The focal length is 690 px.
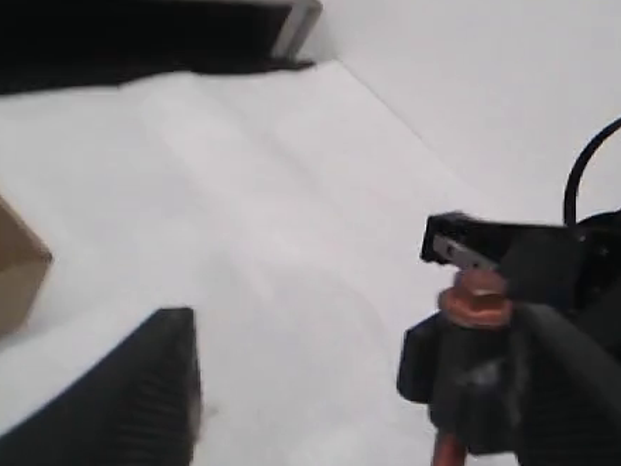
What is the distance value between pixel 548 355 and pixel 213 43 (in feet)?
2.283

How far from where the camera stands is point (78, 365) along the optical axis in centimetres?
38.0

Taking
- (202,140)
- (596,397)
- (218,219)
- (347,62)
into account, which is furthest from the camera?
(347,62)

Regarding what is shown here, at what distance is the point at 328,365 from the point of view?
0.476 meters

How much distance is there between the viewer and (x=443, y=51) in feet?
2.635

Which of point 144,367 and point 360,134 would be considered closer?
point 144,367

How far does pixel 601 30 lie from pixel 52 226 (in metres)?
0.569

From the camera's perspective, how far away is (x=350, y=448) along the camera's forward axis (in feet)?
1.430

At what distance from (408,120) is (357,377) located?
0.448m

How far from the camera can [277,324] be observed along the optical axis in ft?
1.576

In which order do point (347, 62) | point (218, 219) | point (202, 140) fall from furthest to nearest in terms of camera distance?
point (347, 62) > point (202, 140) > point (218, 219)

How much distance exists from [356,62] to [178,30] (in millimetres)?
269

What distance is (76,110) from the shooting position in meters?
0.534

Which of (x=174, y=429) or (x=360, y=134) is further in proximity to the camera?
(x=360, y=134)

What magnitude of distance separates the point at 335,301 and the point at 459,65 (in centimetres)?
39.5

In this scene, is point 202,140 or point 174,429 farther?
point 202,140

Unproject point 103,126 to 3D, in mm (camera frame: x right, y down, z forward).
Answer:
(-158, -82, 537)

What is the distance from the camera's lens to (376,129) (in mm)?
810

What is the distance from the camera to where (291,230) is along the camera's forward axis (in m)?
0.566

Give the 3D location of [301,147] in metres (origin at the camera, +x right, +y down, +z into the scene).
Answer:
(-0.009, -0.084, 0.679)

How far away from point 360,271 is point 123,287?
210mm

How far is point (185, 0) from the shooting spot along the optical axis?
65.8cm

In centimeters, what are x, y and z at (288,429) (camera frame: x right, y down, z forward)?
(-1.2, 11.4, 42.1)
